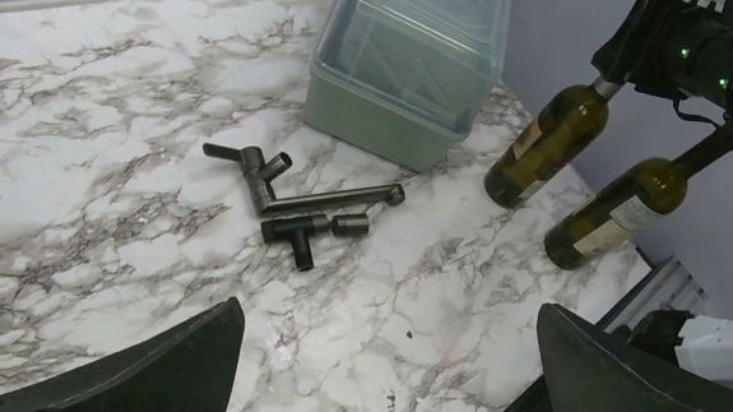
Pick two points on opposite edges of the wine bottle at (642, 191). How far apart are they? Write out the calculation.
Real size ≈ 6.9 cm
Opposite edges: (628, 171), (660, 217)
Size in the image = √((660 - 628)² + (217 - 171)²) = 56 px
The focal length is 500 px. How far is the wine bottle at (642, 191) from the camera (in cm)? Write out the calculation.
Distance = focal length × real size / size in the image = 500 × 6.9 / 56 = 61.6 cm
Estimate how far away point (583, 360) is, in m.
0.111
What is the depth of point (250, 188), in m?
0.579
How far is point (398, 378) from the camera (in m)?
0.568
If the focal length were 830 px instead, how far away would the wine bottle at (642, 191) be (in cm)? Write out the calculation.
Distance = focal length × real size / size in the image = 830 × 6.9 / 56 = 102.3 cm
